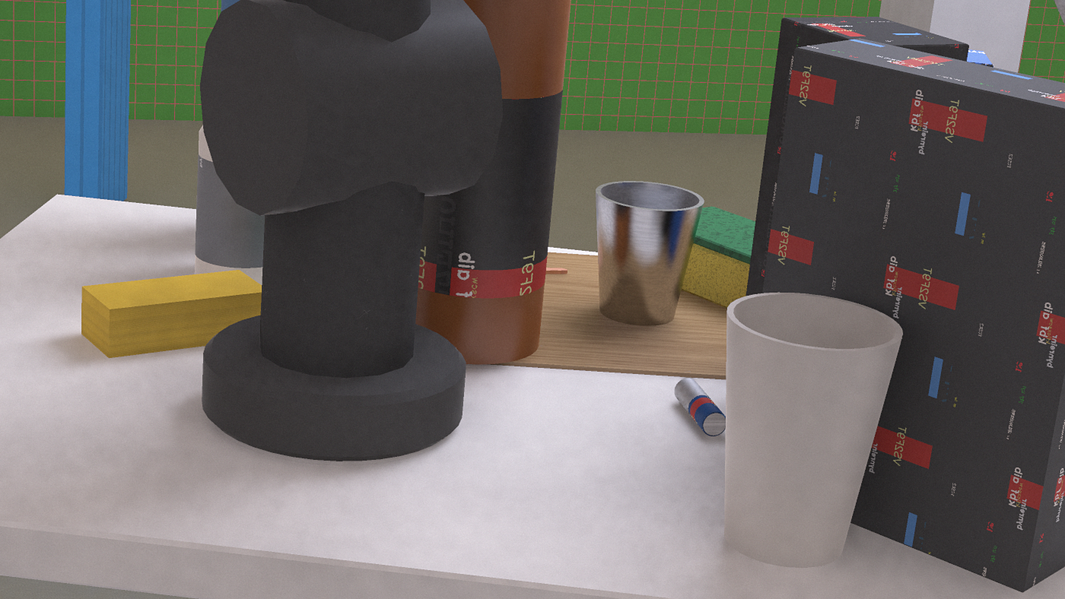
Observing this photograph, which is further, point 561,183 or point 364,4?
point 561,183

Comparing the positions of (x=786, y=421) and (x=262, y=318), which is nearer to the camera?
(x=786, y=421)

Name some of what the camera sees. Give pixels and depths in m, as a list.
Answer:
- block [166, 311]: 1.047 m
- battery [700, 407]: 1.010 m

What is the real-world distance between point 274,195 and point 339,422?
0.12 m

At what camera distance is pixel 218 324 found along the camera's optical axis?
1068 millimetres

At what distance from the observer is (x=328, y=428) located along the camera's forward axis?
920mm

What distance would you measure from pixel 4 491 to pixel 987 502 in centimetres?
45.2

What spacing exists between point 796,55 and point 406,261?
0.22 meters

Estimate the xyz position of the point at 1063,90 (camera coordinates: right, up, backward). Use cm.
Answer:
(23.8, 9.3, -83.8)

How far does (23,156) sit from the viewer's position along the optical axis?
13.706ft

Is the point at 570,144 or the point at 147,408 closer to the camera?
the point at 147,408

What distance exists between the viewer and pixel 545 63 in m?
1.03

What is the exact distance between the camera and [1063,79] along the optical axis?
521.5 centimetres

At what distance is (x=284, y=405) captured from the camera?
0.92 m

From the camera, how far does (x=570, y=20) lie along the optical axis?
15.726 ft

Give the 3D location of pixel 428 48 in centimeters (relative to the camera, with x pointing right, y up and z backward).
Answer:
(-5.0, 12.2, -91.0)

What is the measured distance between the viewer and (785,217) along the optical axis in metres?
0.91

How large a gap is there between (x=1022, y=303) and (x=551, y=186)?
32.3 cm
